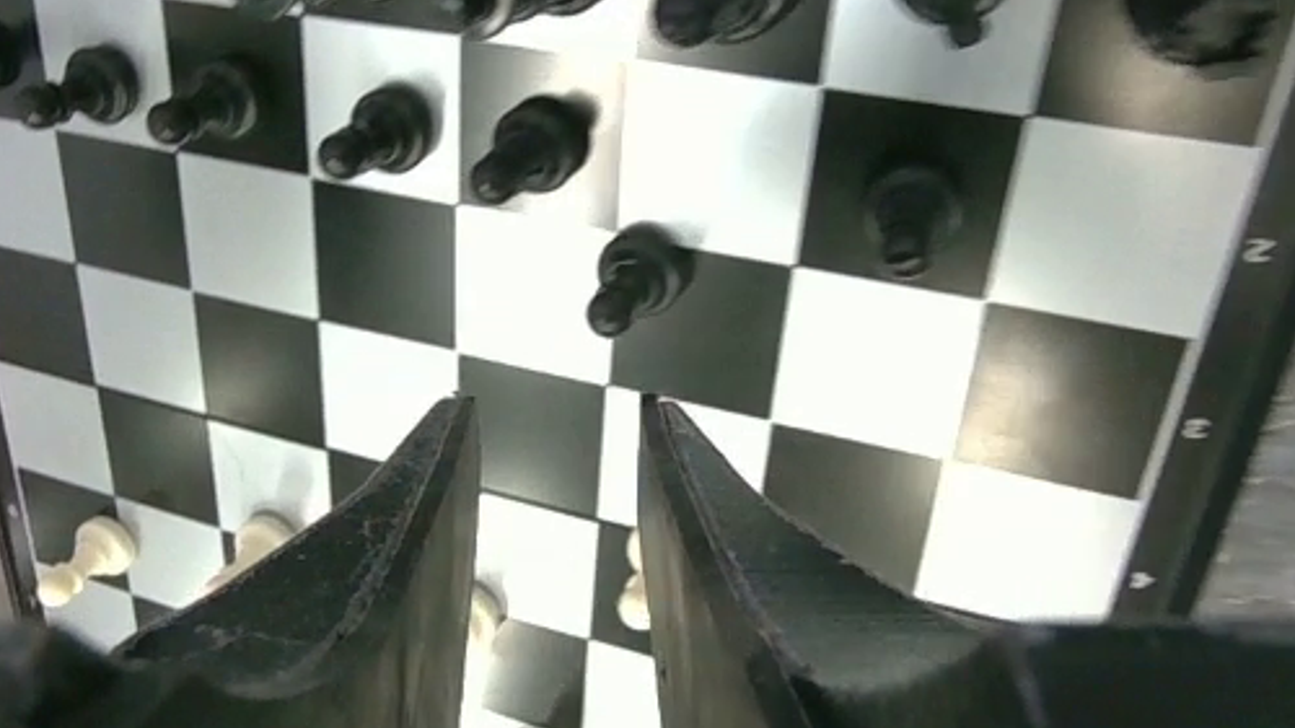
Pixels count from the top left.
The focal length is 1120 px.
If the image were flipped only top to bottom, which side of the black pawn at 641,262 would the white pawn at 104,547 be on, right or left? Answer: Left
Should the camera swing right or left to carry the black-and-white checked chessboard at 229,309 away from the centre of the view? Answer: Right
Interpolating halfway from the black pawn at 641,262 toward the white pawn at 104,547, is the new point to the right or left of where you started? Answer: Left
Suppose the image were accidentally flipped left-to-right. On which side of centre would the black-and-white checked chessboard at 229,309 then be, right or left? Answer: Right
